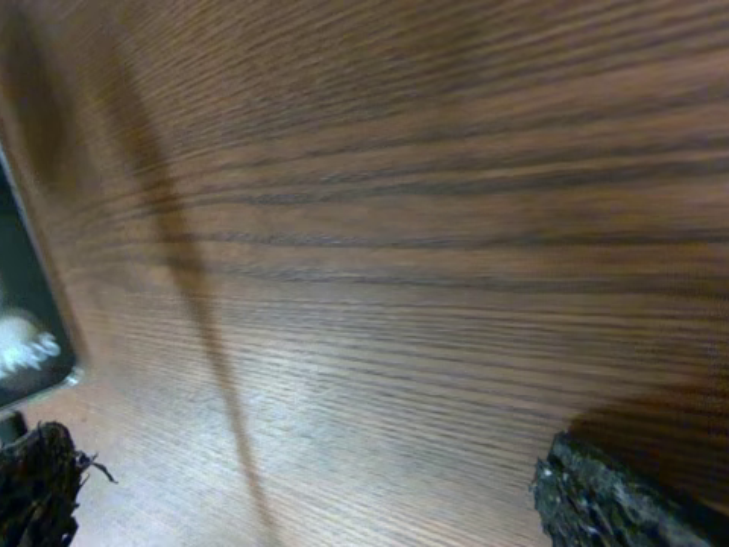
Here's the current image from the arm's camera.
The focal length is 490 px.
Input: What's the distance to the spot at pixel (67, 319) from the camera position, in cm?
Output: 15.6cm, roughly.
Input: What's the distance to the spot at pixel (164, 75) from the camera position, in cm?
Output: 14.8cm, roughly.
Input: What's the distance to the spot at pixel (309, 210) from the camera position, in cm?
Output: 12.6cm, roughly.
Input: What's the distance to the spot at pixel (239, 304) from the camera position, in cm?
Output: 14.9cm, roughly.
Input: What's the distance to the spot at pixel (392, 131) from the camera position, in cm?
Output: 10.8cm, roughly.
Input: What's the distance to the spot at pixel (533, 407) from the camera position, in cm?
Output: 10.2cm, roughly.
